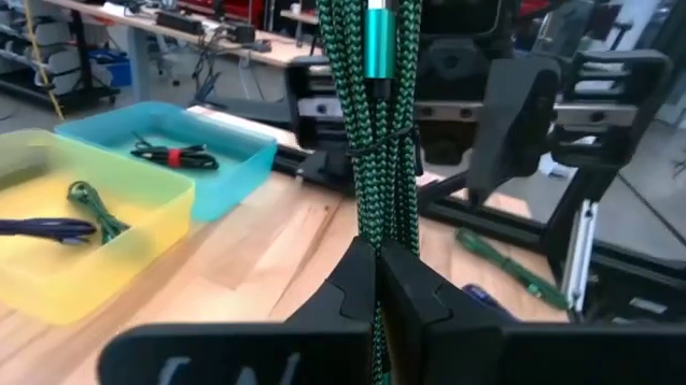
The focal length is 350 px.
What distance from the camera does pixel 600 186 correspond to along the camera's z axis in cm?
47.2

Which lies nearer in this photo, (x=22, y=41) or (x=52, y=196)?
(x=52, y=196)

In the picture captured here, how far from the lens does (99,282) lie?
31.1 cm

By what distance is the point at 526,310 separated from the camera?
427 millimetres

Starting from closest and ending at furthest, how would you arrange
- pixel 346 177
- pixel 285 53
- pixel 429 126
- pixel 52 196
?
pixel 429 126 → pixel 52 196 → pixel 346 177 → pixel 285 53

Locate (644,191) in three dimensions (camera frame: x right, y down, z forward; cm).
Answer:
(297.6, -0.6, 338.5)

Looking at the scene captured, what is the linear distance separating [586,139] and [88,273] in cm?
37.4

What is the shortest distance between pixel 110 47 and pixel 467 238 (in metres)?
3.542

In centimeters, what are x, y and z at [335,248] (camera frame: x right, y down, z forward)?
(-1.0, 7.5, 46.2)

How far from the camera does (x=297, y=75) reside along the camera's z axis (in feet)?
0.666

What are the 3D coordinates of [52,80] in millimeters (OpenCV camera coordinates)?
(-2015, -780, 2413)

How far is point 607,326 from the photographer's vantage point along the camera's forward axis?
36 mm

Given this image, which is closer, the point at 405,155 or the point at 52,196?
the point at 405,155

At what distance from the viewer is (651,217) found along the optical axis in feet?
9.732

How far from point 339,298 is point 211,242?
0.396m

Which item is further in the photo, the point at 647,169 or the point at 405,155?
the point at 647,169

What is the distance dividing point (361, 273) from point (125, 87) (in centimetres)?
362.7

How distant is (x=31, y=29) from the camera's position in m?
2.196

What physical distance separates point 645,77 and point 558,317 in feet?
1.195

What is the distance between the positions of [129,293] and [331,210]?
0.285 metres

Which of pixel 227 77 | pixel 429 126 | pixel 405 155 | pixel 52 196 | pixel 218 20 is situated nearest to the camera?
pixel 405 155

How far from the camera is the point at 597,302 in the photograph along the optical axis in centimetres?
53.3

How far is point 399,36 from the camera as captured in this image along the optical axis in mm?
98
